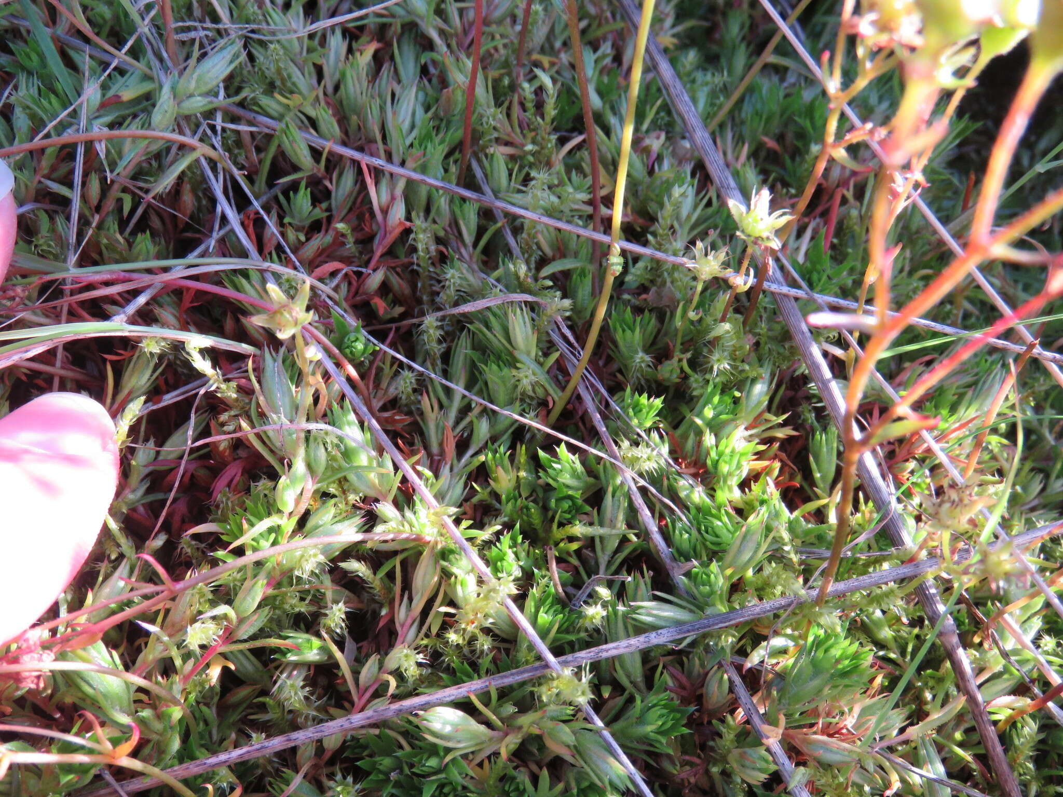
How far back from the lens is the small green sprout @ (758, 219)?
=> 11.3 cm
